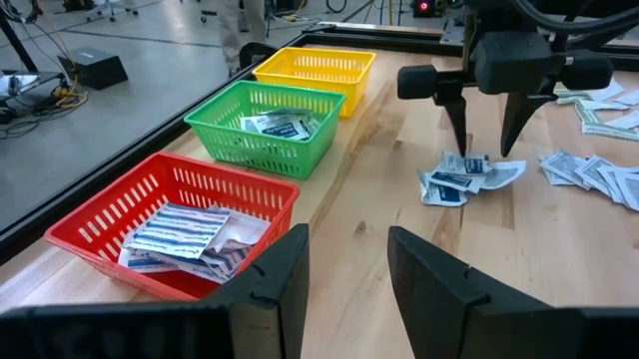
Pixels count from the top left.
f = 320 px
Q: If an object sitting exactly at the photo's centre swapped places with the red basket at column 172, row 179, which way would that object move, right or left?
(1) left
(2) right
A: (1)
Q: If the left half of the photo were blacked out, could you still see the part of the red basket at column 172, row 179?
(1) yes
(2) no
A: (2)
